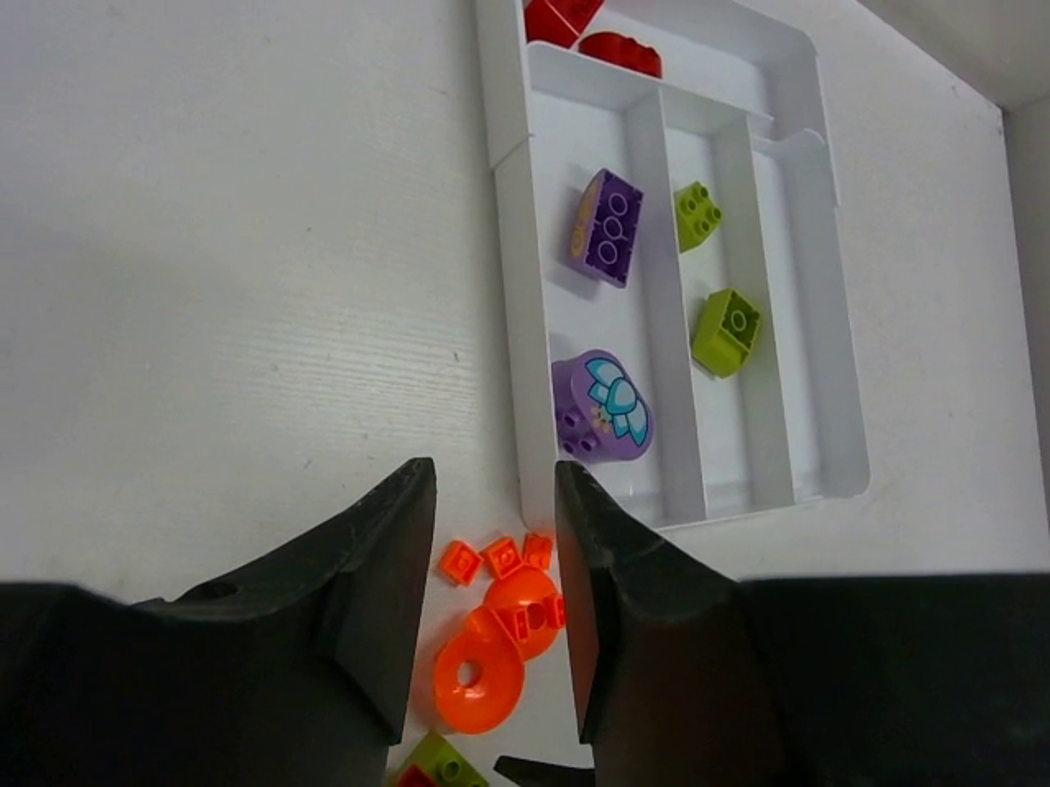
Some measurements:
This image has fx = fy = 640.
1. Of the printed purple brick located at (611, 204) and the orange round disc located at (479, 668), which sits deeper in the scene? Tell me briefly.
Looks like the printed purple brick.
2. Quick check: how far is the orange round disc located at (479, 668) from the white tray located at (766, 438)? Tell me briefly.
I'd say 0.237 m.
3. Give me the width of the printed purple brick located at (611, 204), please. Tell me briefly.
Probably around 0.037 m.
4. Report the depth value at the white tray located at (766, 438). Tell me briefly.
0.419 m, roughly.
